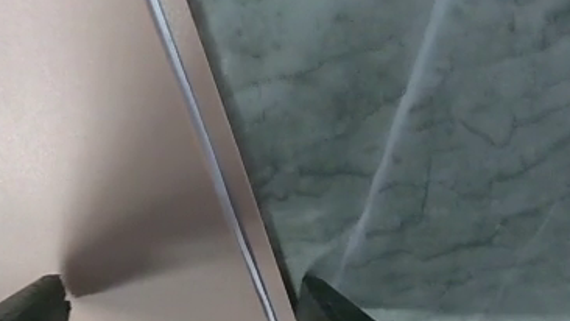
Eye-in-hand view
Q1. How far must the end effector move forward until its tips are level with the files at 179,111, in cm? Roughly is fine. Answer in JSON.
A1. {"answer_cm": 2}

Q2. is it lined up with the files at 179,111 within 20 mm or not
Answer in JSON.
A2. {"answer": false}

